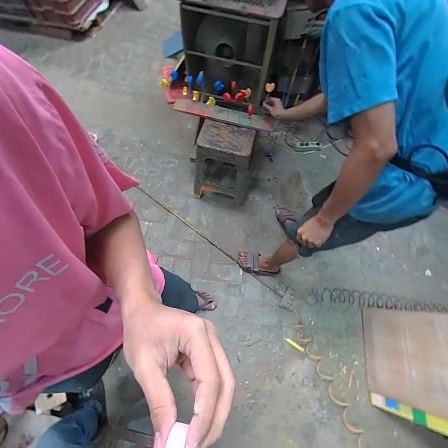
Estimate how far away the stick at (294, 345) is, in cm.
120.3
